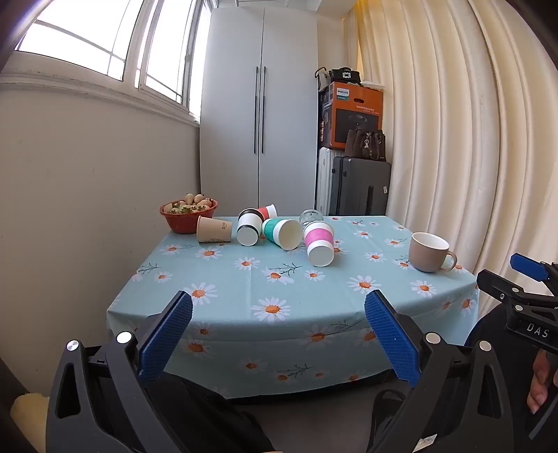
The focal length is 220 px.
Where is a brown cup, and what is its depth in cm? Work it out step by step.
Position in the image: (212, 230)
Edges: (196, 229), (231, 231)
Size in pixels = sqrt((231 - 196)^2 + (231 - 229)^2) = 35 px
Actual size ≈ 8.9 cm
Depth = focal length * actual size / size in pixels = 220 * 8.9 / 35 = 55.9 cm
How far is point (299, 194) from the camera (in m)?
1.898
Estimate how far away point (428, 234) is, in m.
0.452
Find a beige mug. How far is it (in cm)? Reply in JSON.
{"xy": [429, 250], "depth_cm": 38.4}
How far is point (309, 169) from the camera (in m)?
1.821
